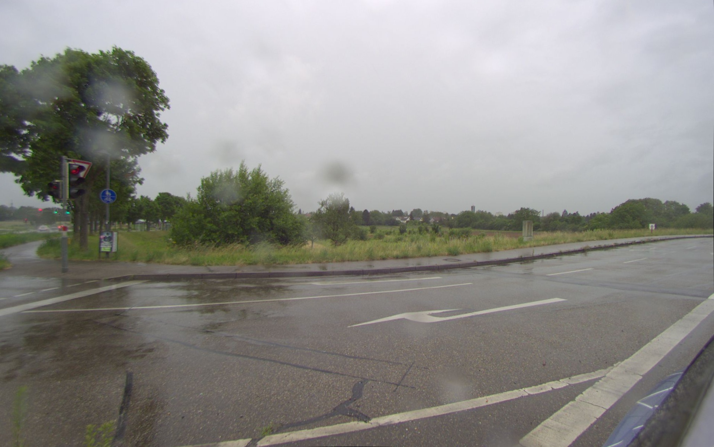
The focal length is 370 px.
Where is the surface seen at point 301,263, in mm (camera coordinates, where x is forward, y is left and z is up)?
(13683, 1869, -1557)

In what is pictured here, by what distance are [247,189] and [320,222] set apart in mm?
27649

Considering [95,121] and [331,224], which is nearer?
[95,121]

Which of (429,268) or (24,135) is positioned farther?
(24,135)

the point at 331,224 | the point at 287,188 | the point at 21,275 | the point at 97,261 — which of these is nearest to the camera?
the point at 21,275

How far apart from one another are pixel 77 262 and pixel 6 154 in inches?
251

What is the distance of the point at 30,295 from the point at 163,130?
43.3 ft

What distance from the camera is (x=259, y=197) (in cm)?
2088

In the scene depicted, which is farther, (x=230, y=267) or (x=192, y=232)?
(x=192, y=232)

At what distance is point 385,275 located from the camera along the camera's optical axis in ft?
38.5

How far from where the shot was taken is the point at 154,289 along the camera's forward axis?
8.83 meters

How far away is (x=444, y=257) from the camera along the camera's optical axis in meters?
15.1

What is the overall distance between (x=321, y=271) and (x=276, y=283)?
2169mm

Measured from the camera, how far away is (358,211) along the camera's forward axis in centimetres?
4988

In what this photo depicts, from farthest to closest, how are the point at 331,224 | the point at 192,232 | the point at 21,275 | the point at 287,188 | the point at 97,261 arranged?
the point at 331,224 → the point at 287,188 → the point at 192,232 → the point at 97,261 → the point at 21,275

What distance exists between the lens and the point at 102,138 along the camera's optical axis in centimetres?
1702

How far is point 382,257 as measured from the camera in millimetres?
14677

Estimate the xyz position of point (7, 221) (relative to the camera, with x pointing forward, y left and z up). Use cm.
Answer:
(194, 181, -1)

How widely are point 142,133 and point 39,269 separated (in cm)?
892

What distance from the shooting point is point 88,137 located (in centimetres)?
1724

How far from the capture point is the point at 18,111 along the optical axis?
15.3 meters

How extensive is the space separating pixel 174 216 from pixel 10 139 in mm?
8283

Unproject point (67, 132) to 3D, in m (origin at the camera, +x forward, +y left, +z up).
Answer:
(15.07, 11.65, 3.41)
